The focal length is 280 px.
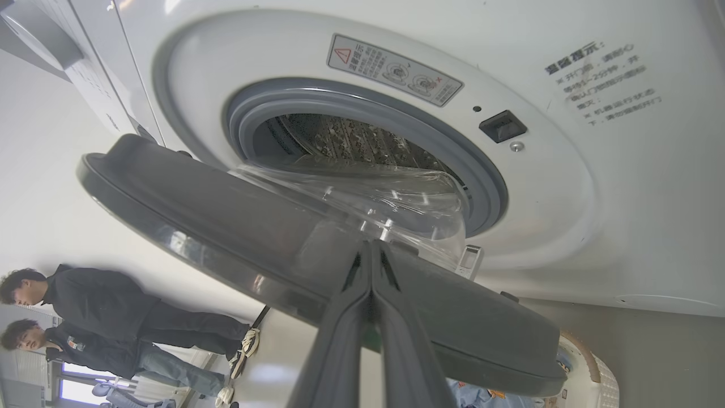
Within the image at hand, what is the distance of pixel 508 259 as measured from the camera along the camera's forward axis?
0.373 metres

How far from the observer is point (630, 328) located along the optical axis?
15.40 inches

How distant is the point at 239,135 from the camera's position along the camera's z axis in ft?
1.006
